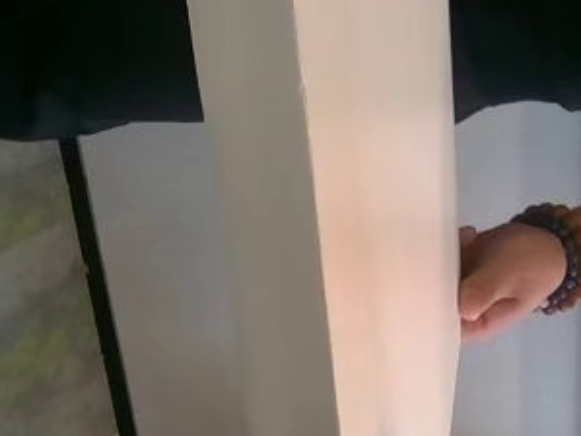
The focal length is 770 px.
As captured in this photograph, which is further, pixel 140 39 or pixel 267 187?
pixel 140 39

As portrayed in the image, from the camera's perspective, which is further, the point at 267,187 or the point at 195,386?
the point at 195,386

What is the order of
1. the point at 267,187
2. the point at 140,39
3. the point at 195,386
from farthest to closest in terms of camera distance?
the point at 195,386, the point at 140,39, the point at 267,187

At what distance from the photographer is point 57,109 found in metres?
0.767

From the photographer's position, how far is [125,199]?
1543 millimetres

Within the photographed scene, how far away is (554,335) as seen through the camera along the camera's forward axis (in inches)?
55.45

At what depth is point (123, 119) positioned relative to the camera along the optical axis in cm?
78.4

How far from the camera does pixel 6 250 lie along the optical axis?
1336mm

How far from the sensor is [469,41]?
62.2 cm

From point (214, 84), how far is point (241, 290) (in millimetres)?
33

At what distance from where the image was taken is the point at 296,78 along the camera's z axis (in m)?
0.110

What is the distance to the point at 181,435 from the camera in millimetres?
1665

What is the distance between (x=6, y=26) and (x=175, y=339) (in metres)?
0.955

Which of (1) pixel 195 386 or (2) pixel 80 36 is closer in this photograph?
(2) pixel 80 36

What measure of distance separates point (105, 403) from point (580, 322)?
0.986m

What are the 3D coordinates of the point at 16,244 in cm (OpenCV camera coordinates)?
(-49.2, 4.8, 136.2)

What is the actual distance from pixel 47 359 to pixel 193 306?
308mm

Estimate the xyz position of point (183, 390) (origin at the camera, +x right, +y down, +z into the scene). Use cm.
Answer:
(-23.2, 37.3, 162.9)

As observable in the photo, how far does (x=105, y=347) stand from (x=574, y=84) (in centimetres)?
124.4

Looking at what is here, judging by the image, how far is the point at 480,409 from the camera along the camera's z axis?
1.483m

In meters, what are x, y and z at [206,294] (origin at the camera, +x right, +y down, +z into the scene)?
(-0.171, 0.158, 1.550)

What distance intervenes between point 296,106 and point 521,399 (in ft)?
4.792

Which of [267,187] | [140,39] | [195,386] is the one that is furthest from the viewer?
[195,386]
